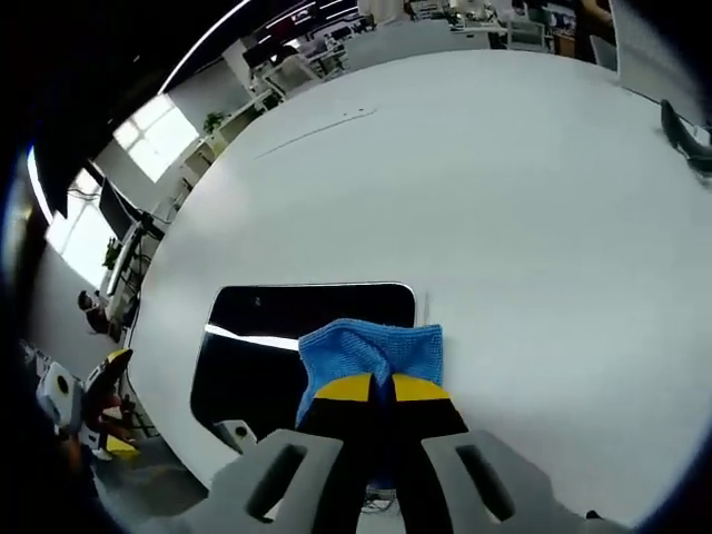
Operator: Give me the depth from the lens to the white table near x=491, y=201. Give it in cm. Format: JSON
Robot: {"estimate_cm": 17.0}
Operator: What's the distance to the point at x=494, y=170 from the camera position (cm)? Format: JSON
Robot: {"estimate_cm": 18.5}
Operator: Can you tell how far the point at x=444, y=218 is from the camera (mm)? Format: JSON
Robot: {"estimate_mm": 178}
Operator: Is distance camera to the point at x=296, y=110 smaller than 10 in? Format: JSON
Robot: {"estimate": false}
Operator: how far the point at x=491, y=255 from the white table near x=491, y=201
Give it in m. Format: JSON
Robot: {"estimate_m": 0.054}
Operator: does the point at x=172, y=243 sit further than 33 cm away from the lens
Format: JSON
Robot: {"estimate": true}
